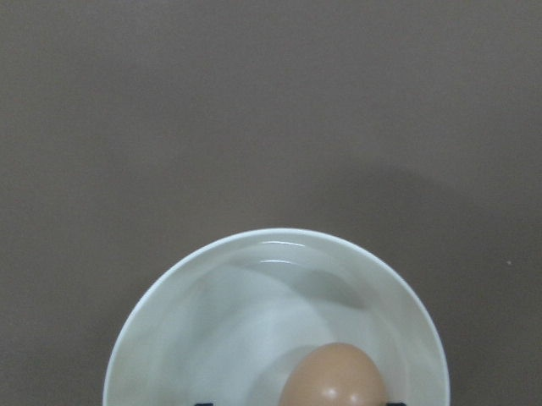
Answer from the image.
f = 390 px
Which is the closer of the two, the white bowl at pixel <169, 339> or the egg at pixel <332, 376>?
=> egg
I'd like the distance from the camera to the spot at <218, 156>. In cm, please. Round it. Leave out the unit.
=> 18
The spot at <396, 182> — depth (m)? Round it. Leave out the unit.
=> 0.19
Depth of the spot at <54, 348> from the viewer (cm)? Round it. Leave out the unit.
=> 18
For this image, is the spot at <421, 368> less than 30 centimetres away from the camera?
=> Yep.
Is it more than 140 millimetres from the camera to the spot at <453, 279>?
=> Yep.
